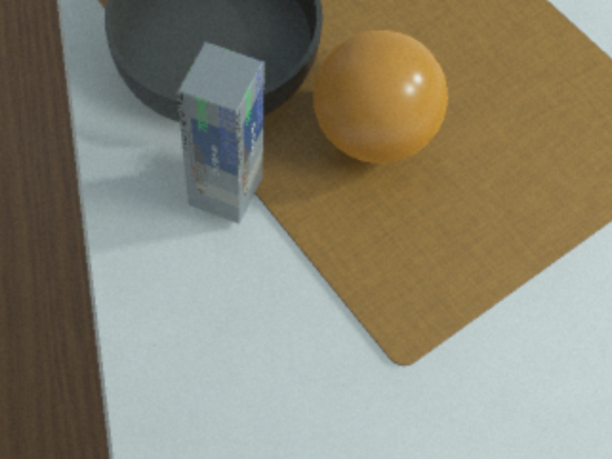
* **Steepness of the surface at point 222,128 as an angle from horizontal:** 90°
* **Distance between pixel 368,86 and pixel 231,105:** 8.6 centimetres
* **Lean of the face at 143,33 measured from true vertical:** 90°
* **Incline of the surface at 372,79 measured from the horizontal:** 22°
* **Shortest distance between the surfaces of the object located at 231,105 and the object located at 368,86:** 3.2 centimetres
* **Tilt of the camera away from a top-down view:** 27°
